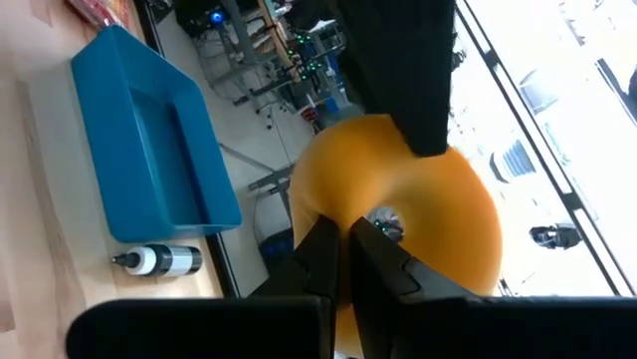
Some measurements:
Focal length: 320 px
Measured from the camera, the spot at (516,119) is 2.58 metres away.
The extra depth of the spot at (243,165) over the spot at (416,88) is 3.26 metres.
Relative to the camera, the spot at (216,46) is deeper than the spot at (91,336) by 3.55 metres.
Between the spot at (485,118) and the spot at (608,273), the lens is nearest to the spot at (608,273).
